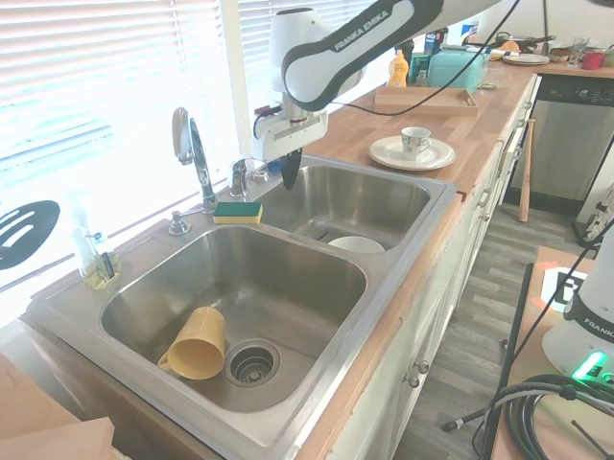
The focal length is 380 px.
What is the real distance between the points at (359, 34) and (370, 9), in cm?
3.2
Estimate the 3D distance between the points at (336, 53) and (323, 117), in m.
0.271
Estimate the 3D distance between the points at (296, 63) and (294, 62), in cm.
0.6
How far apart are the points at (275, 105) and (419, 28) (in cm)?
30.0
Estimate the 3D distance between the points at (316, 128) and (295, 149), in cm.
6.4
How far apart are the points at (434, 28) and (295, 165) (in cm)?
38.7
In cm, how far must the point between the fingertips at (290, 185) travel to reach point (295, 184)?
1.3
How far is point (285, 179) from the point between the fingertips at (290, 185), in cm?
2.2
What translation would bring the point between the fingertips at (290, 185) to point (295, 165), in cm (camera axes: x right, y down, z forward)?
1.4, -4.0, -3.3
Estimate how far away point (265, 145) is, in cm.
70.9
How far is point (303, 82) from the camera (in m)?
0.568
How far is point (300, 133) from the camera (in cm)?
77.6
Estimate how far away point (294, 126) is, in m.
0.755
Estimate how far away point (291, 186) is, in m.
0.839
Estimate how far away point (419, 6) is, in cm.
47.9
